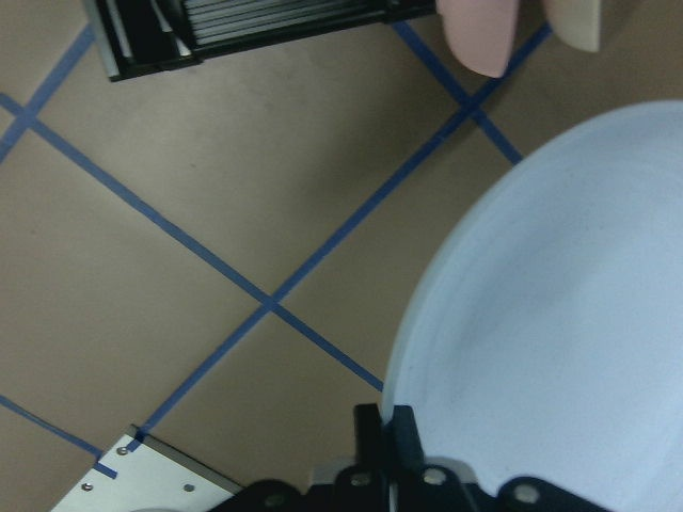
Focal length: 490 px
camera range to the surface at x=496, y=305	0.183 metres
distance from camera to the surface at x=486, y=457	0.193 metres
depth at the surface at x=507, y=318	0.186 metres
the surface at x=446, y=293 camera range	0.169 metres
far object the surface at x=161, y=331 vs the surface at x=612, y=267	The surface at x=161, y=331
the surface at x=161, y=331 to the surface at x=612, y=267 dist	0.378 metres
